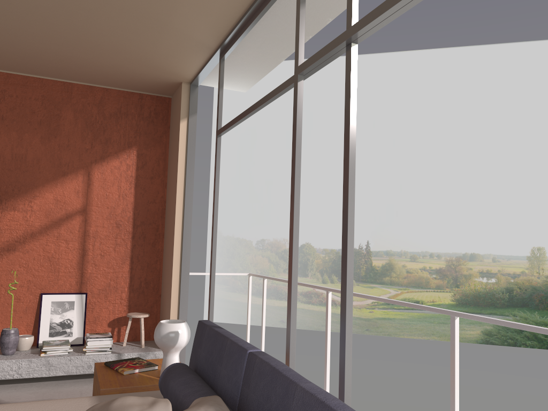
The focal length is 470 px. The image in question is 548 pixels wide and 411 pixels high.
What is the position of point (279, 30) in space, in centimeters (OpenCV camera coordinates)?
(5, -143, 388)

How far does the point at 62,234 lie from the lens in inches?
203

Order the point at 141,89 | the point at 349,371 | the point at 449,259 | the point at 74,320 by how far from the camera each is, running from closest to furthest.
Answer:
1. the point at 349,371
2. the point at 74,320
3. the point at 141,89
4. the point at 449,259

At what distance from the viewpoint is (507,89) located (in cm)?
2009

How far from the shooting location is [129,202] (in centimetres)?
546

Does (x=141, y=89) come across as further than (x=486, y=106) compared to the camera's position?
No

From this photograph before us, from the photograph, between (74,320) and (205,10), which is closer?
(205,10)

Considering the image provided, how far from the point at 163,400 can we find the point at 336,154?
67.3 ft

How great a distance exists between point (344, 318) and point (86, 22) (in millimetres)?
3207

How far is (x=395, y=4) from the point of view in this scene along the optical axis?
1889 mm

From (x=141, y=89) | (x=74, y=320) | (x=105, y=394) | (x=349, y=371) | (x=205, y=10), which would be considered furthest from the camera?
(x=141, y=89)

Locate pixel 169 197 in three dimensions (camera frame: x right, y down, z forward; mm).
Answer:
(-1190, -89, 5425)

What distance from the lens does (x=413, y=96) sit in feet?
69.4

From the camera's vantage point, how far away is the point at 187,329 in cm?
295

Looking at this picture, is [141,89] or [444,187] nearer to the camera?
[141,89]

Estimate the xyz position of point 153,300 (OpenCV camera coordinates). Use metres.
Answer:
(-1.39, 1.10, 5.49)

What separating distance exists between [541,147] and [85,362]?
789 inches

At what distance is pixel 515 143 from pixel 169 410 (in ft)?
69.3

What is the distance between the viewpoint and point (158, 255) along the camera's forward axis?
5551mm

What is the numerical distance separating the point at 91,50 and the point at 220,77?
125 cm

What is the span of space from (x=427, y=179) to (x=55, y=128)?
17936 millimetres

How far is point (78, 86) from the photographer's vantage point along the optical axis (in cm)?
532

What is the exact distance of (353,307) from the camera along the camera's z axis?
69.0ft
